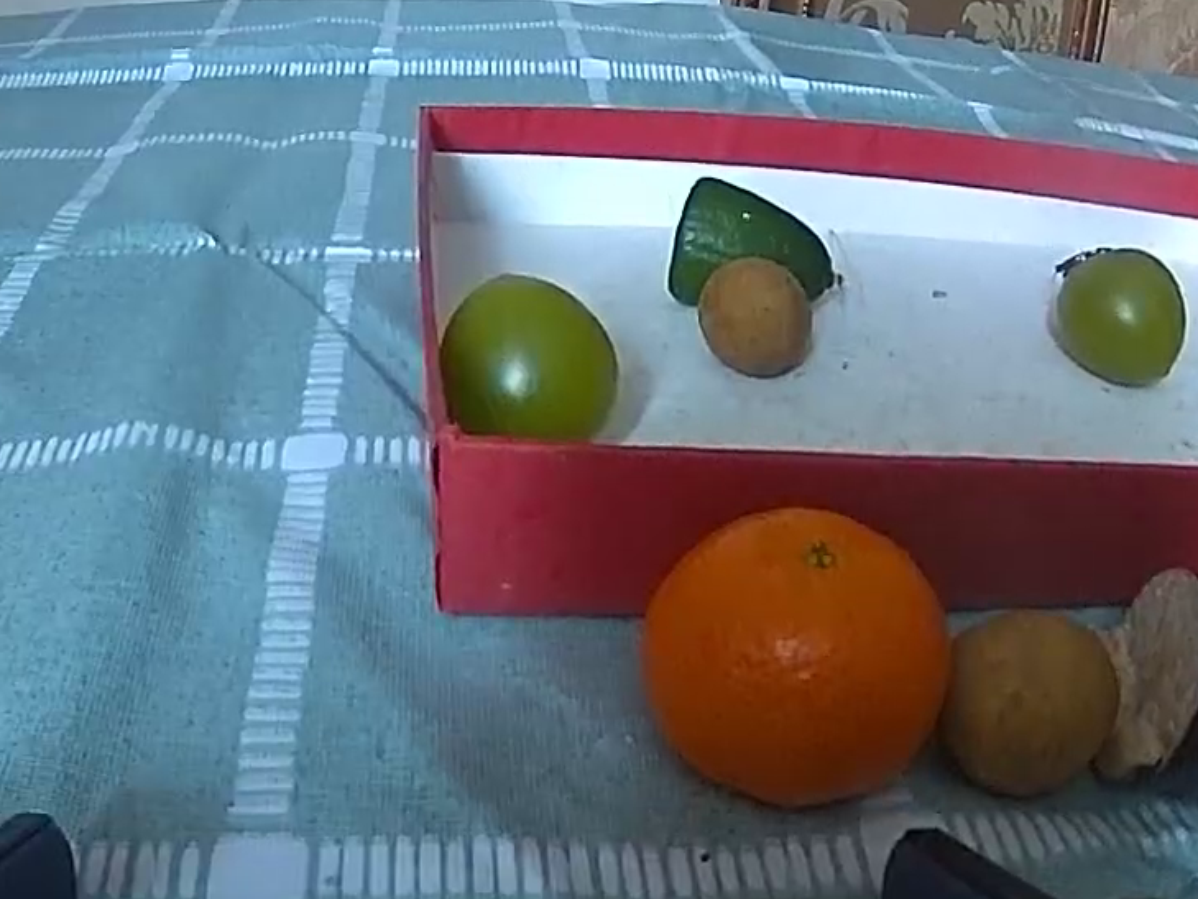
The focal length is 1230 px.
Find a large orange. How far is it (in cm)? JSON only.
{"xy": [792, 645], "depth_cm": 15.6}
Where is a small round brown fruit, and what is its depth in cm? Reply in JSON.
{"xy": [746, 311], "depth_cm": 25.8}
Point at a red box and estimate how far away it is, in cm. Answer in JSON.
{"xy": [1029, 482], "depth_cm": 19.1}
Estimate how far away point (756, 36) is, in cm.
59.1
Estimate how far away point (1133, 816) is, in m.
0.17
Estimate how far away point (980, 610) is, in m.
0.21
